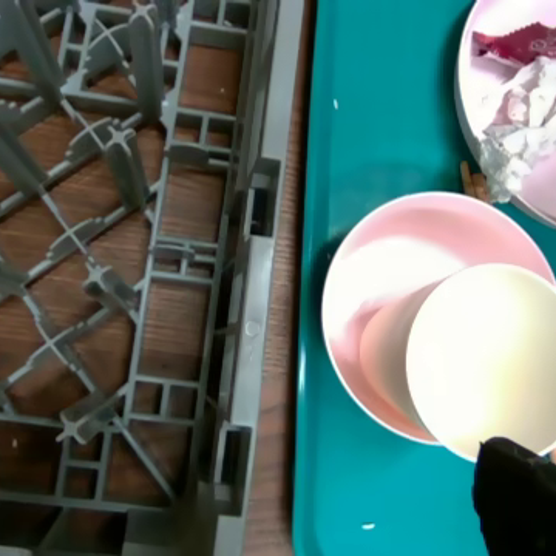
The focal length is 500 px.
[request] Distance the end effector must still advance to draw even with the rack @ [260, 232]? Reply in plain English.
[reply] Along the gripper's pointing direction, the rack @ [260, 232] lies ahead of the fingertips by 105 millimeters.
